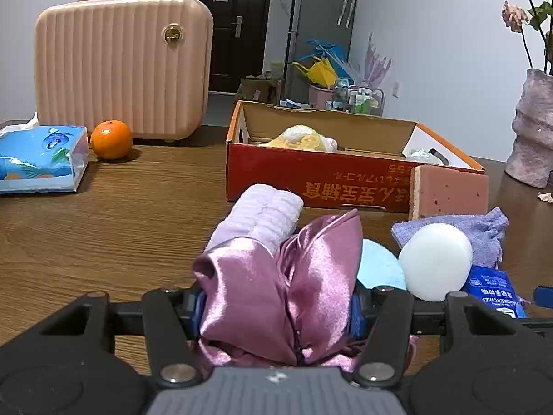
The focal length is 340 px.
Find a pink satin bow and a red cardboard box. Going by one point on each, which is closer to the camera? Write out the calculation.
Pink satin bow: at (279, 310), depth ≈ 11.1 cm
Red cardboard box: at (370, 170), depth ≈ 36.8 cm
Comparison: 11.1 < 36.8
Answer: pink satin bow
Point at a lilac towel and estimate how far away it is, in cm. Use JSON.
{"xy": [483, 230], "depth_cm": 30.4}
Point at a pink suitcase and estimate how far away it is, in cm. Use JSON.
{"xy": [127, 56], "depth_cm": 44.4}
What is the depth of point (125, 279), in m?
0.246
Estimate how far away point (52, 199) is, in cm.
33.3
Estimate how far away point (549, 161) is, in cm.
54.7
